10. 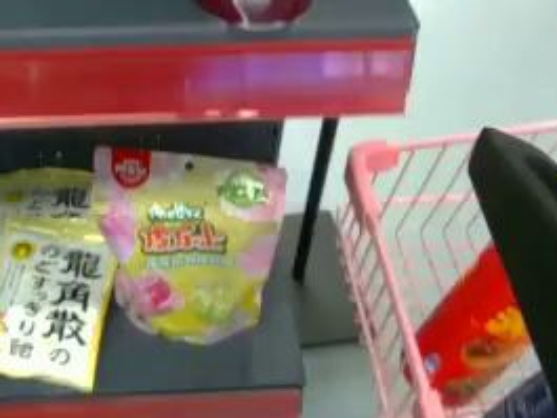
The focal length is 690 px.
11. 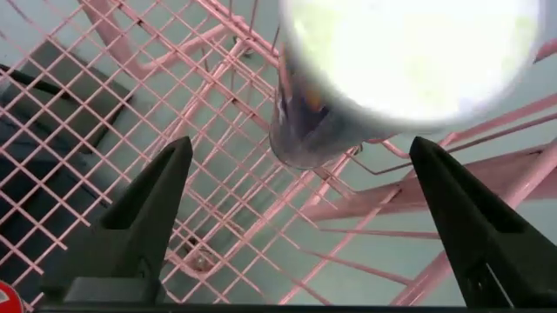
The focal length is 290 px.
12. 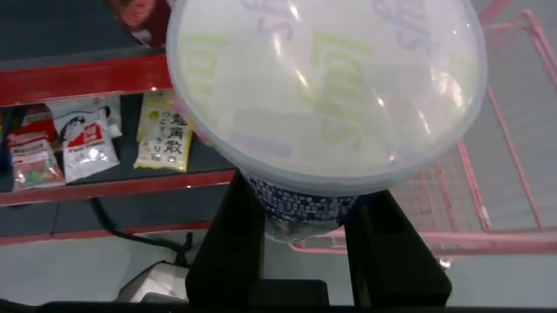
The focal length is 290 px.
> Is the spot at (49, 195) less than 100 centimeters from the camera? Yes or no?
yes
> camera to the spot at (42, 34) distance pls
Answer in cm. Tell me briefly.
Approximately 30.7 centimeters.
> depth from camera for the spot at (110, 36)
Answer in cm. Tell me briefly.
It's 29.6 centimeters away.
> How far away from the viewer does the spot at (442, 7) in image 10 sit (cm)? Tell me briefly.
Roughly 224.1 centimeters.
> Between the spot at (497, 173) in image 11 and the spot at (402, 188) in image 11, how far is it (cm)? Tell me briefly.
Straight line: 8.4 centimeters.
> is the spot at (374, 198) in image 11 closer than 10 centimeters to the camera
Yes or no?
no
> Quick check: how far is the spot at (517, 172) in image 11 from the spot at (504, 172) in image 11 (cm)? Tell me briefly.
Around 0.6 centimeters, point to point.
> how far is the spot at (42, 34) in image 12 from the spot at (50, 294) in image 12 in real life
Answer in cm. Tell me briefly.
It's about 121.2 centimeters.
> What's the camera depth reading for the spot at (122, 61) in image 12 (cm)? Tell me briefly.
The depth is 29.3 centimeters.
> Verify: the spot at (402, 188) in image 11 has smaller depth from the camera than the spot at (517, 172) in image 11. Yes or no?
no
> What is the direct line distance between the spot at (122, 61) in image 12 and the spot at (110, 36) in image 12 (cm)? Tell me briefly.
~3.1 centimeters
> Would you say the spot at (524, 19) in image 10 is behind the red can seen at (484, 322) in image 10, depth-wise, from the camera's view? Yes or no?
yes
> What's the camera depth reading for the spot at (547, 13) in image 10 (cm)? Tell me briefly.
That's 228.6 centimeters.
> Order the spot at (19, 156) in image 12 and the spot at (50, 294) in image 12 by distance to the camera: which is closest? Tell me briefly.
The spot at (19, 156) in image 12 is in front.
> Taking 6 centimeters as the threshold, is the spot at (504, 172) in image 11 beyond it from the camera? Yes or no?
yes
